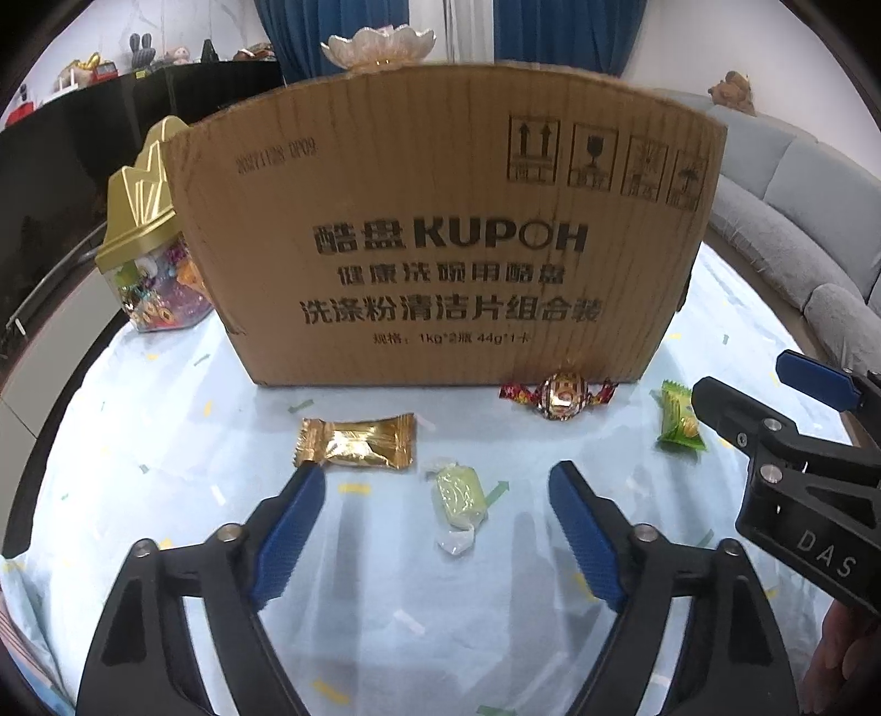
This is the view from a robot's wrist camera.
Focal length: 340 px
<question>In this photo, which edge of the pale green candy at column 460, row 488 faces toward the green packet at column 680, row 428: left or right?
Options: right | left</question>
<answer>right</answer>
<question>If this shot were displayed unmirrored, unlike a selfie preview, is the green packet at column 680, row 428 on the left or right of the gold packet at column 371, row 443?
Options: right | left</question>
<answer>right</answer>
